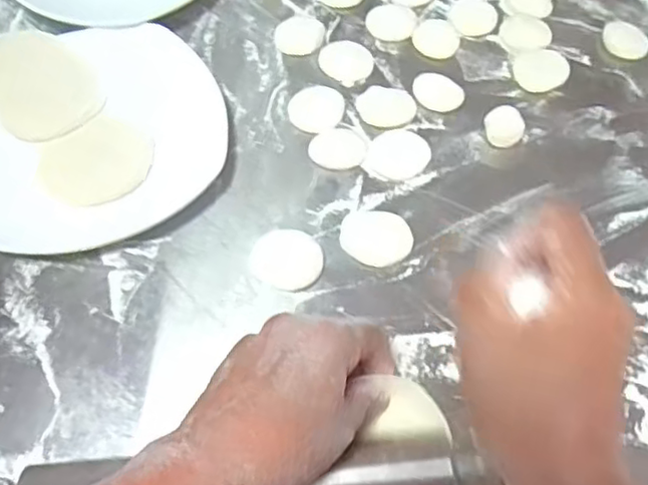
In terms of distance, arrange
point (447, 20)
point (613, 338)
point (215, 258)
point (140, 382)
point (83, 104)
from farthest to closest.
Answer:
point (447, 20) > point (83, 104) > point (215, 258) > point (140, 382) > point (613, 338)

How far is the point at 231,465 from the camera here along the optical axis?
0.244 m

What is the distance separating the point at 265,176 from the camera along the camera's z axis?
0.439 meters

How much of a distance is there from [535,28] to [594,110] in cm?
8.5

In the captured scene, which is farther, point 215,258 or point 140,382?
point 215,258

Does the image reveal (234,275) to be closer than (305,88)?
Yes

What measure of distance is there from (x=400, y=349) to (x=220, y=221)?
0.456ft

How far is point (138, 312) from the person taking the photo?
390 mm

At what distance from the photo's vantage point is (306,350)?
288 millimetres

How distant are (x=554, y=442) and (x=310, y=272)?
0.631 feet

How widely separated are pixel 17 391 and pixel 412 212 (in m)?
0.256

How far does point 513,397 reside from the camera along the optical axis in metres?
0.247

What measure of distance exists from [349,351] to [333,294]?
0.306ft

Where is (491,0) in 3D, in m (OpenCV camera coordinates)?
(0.134, -0.194, 0.530)

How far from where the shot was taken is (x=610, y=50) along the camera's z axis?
50.2 cm

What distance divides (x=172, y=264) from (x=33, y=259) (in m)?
0.086

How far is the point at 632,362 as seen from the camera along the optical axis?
0.378 metres

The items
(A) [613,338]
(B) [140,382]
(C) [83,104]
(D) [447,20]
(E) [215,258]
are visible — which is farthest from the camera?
(D) [447,20]

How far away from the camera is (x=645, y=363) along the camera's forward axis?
0.377 m

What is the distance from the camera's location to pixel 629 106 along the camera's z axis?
1.558 feet

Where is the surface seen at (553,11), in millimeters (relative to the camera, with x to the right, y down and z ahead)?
(181, -183, 522)

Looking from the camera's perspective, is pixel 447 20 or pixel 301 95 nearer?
pixel 301 95

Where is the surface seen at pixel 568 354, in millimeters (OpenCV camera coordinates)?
(91, 42, 246)
